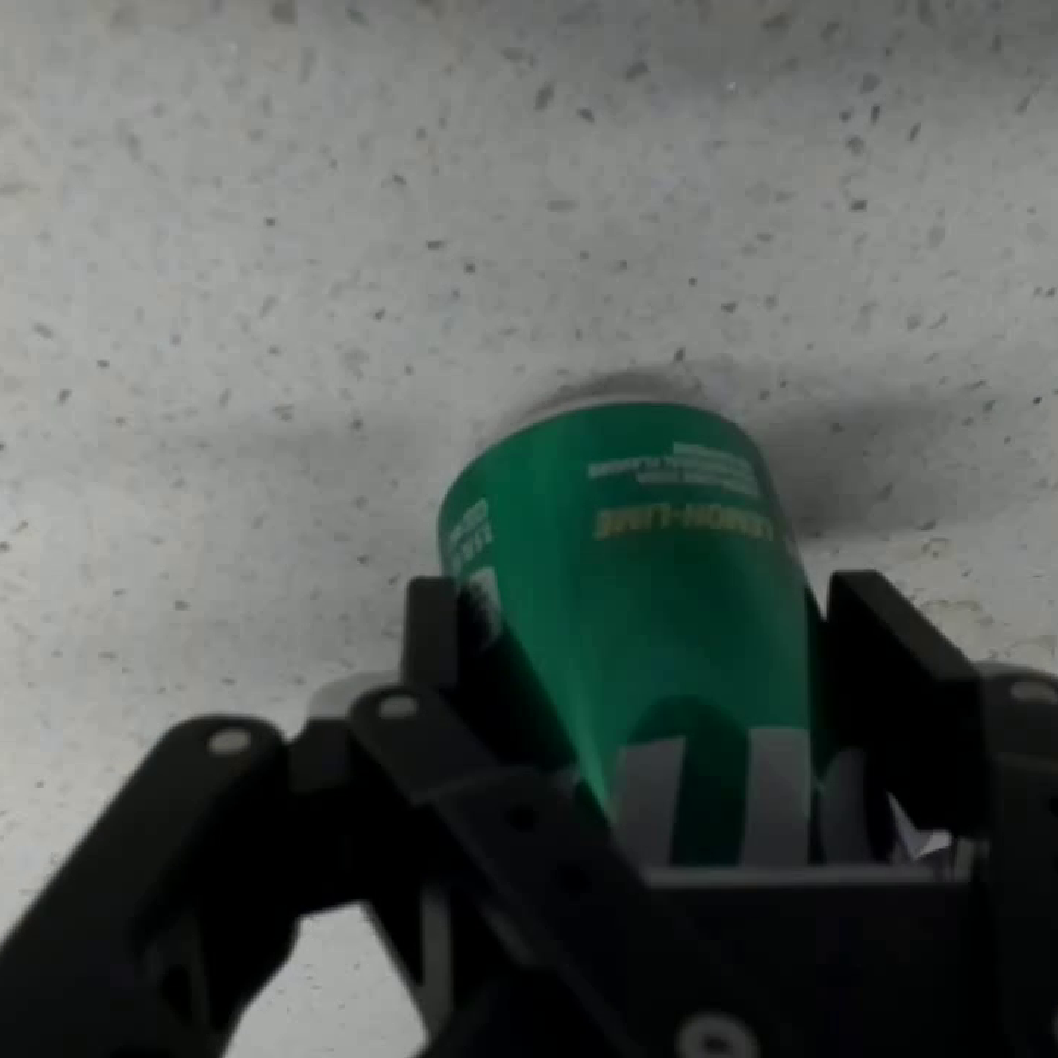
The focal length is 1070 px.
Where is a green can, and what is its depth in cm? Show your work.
Position in the image: (619, 556)
Edges: (493, 685), (810, 593)
Span in pixels = sqrt((810 - 493)^2 + (685 - 593)^2) = 330 px
True span ≈ 4.7 cm
Distance from the camera = focal length * true span / span in pixels = 1070 * 4.7 / 330 = 15.2 cm
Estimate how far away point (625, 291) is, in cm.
16.6
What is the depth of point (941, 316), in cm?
17.6
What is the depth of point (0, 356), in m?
0.160
